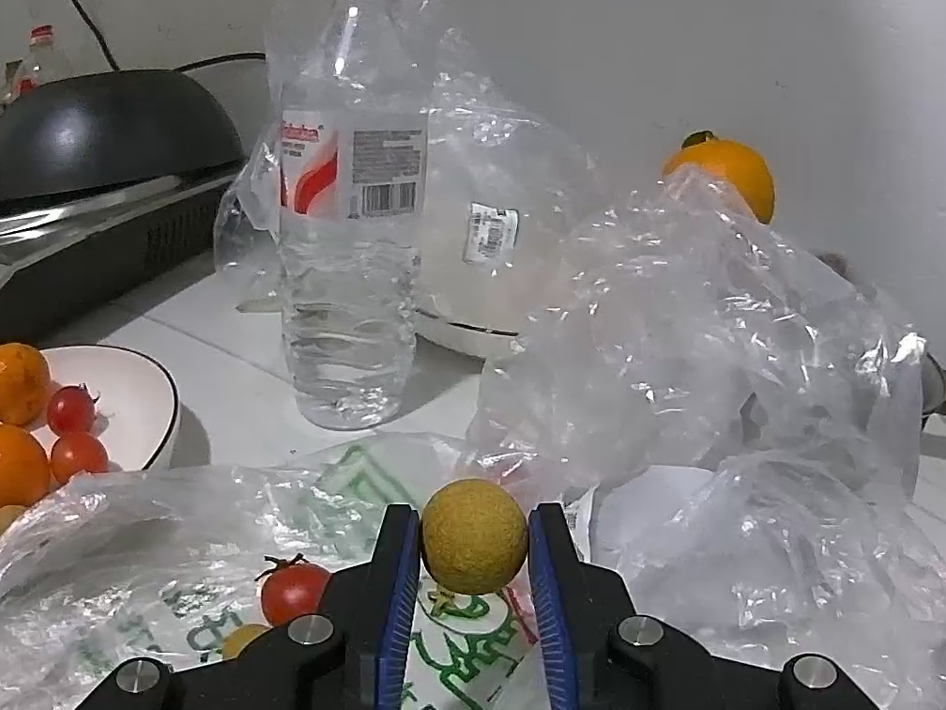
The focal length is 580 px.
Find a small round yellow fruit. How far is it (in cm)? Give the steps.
Position in the image: (471, 523)
Endpoints: (474, 479), (474, 594)
Apparent span = 594 − 479 = 115 px
Actual span ≈ 2.4 cm
Depth = focal length × actual span / apparent span = 580 × 2.4 / 115 = 12.1 cm
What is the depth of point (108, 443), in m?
0.24
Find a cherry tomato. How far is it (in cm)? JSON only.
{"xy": [75, 451], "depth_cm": 20.3}
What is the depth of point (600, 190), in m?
0.31
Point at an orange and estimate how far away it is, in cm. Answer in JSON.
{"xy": [12, 378], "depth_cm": 22.7}
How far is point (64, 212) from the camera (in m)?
0.34
